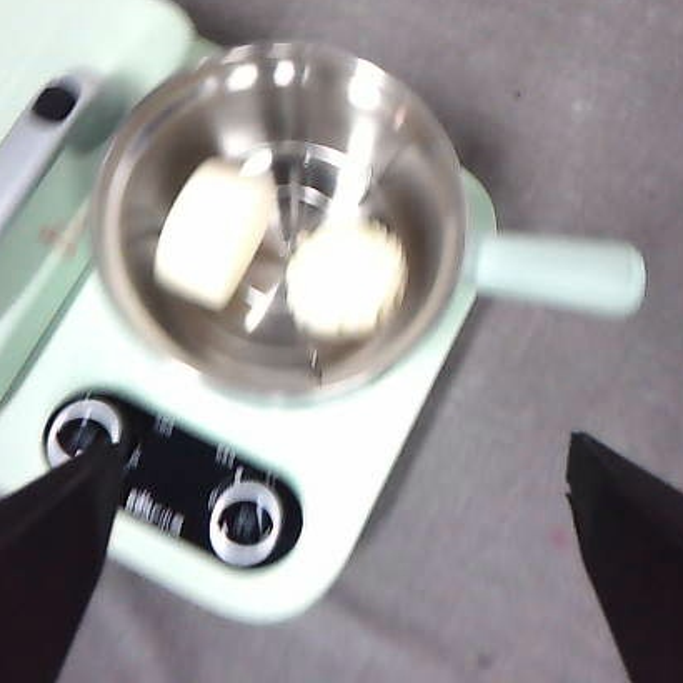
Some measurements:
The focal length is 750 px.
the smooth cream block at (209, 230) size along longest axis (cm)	6
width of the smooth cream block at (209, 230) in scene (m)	0.04
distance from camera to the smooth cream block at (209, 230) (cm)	31
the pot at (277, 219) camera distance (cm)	34
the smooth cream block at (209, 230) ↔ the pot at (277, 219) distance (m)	0.04
